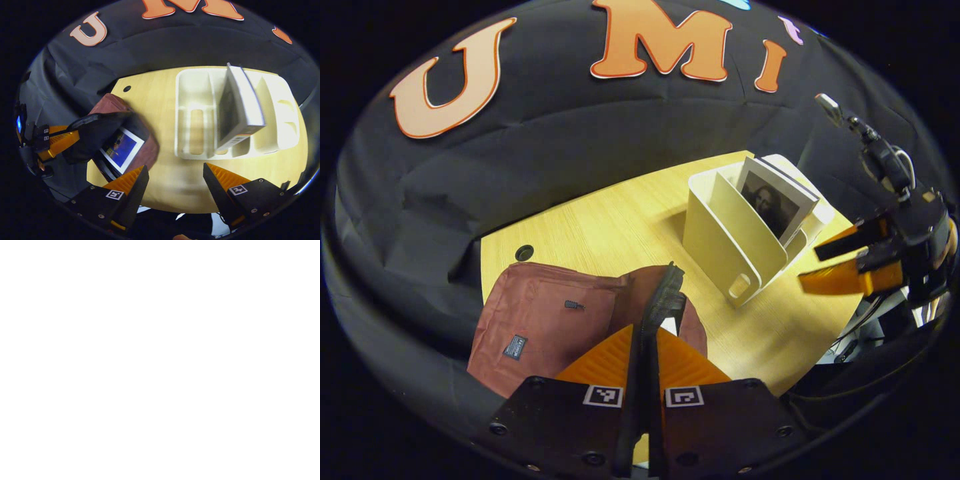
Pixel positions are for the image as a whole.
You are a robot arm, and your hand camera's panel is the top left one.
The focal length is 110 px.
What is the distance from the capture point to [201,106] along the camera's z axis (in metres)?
0.364

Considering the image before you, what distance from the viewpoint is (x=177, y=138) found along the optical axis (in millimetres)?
233

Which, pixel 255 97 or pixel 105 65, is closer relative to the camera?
pixel 255 97

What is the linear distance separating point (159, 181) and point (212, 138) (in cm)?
23.6

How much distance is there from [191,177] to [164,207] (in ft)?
0.557

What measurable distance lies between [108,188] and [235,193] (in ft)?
0.378

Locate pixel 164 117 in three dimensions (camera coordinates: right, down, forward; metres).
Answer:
(0.017, -0.013, 0.408)

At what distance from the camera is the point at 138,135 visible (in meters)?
0.362

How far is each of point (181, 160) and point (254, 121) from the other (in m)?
0.269

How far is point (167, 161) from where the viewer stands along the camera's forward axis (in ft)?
1.095

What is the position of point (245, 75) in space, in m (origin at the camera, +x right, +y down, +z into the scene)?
(0.142, -0.092, 0.131)

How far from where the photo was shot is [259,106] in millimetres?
104

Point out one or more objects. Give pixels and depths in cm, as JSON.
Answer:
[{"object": "single bookshelf", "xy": [190, 113], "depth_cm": 37.1}]

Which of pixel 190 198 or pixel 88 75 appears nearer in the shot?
pixel 190 198

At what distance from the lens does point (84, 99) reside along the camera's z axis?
20.72 inches

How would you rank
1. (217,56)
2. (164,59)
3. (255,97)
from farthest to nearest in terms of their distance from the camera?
(164,59) → (217,56) → (255,97)

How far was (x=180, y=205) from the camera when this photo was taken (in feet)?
0.819

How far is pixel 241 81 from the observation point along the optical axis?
129 mm
